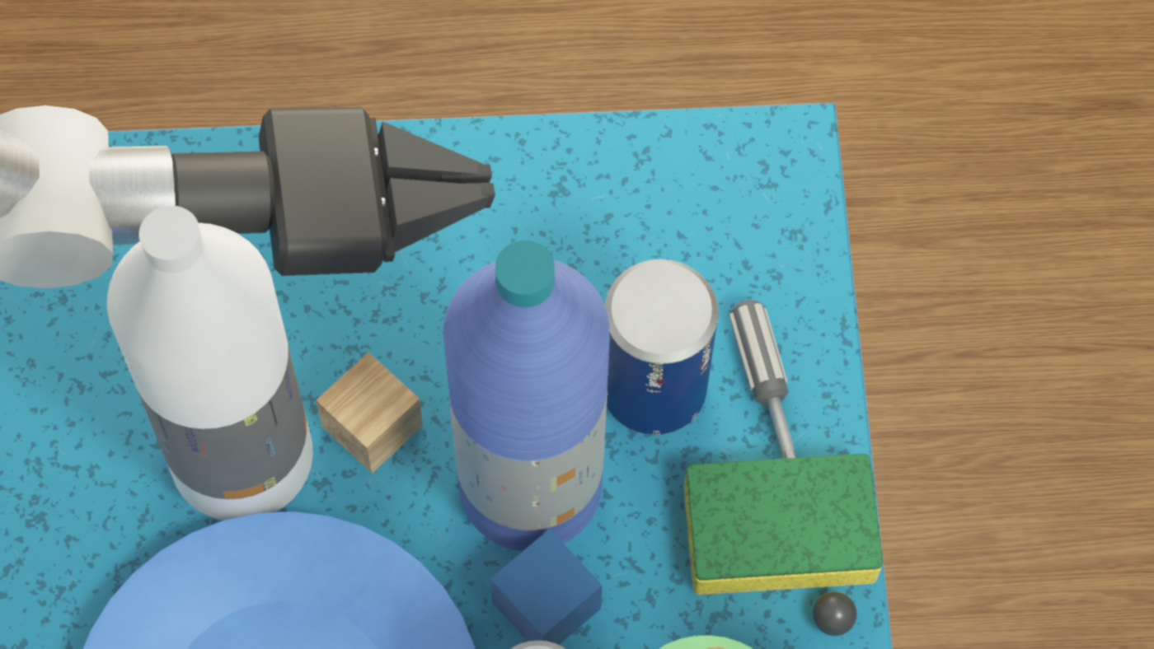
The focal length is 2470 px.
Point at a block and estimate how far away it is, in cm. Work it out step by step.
Pixel: (370, 412)
Opposite edges: (338, 380), (402, 444)
Apparent size = √((402 − 338)² + (444 − 380)²) = 91 px
Physical size ≈ 5.7 cm
Depth = focal length × physical size ÷ apparent size = 2470 × 5.7 ÷ 91 = 154.7 cm
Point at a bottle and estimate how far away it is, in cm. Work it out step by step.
Pixel: (212, 365)
Opposite edges: (133, 380), (287, 342)
Apparent size = √((287 − 133)² + (380 − 342)²) = 159 px
Physical size ≈ 8.6 cm
Depth = focal length × physical size ÷ apparent size = 2470 × 8.6 ÷ 159 = 133.6 cm
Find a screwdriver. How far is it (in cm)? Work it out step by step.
Pixel: (762, 365)
Opposite edges: (743, 300), (790, 457)
Apparent size = √((790 − 743)² + (457 − 300)²) = 164 px
Physical size ≈ 10.4 cm
Depth = focal length × physical size ÷ apparent size = 2470 × 10.4 ÷ 164 = 156.6 cm
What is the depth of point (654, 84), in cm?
256.0
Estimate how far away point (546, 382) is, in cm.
127.6
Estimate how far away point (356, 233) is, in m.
1.43
